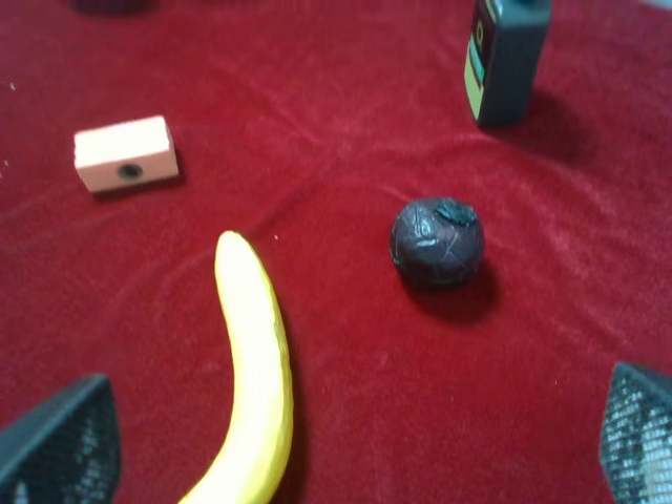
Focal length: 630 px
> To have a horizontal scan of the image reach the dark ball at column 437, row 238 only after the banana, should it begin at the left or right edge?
left
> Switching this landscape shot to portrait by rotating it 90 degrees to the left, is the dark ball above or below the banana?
above
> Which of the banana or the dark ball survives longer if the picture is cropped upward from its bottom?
the dark ball
